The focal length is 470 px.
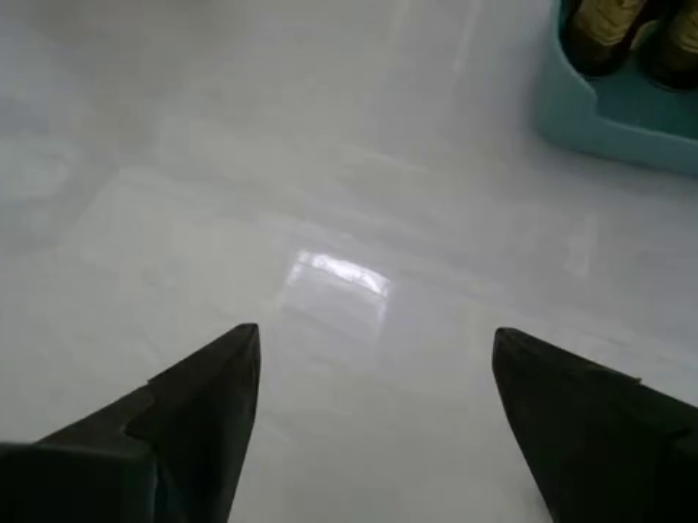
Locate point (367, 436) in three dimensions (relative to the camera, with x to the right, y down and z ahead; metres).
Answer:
(0.011, 0.104, 0.278)

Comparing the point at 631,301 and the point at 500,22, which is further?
the point at 500,22

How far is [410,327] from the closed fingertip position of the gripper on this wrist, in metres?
0.189

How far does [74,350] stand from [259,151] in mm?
181

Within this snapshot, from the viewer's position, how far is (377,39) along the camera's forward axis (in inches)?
13.98

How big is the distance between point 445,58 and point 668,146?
160 mm

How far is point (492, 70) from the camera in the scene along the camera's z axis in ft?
1.130

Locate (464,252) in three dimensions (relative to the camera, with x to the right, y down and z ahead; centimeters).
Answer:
(7.5, -0.6, 30.7)

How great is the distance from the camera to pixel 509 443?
274 millimetres

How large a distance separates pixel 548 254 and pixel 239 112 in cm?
23.8

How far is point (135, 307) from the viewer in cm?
30.3

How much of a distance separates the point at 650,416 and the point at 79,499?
7.0 cm

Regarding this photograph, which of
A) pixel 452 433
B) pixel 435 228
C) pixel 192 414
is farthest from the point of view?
pixel 435 228

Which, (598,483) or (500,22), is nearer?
(598,483)

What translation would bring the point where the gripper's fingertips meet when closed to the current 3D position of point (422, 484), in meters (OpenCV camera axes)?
(0.035, 0.110, 0.160)

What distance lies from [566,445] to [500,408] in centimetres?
21.5

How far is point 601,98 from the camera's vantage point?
328 millimetres

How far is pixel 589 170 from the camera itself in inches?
12.59

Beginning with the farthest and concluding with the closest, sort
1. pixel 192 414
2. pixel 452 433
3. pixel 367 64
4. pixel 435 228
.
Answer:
pixel 367 64 > pixel 435 228 > pixel 452 433 > pixel 192 414

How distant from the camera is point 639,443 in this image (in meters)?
0.064

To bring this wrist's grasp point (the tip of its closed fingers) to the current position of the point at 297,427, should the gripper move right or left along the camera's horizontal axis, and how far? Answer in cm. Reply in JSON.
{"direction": "left", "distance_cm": 3.9}

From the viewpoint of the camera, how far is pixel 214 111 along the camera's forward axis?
0.342m

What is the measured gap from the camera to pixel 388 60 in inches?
13.77

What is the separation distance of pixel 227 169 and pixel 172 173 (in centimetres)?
4.0

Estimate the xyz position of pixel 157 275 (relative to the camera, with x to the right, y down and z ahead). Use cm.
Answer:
(-12.8, 0.9, 30.9)

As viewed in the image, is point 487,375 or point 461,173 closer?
point 487,375

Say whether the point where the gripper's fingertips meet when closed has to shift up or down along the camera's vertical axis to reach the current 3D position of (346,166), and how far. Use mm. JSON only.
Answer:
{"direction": "up", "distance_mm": 85}
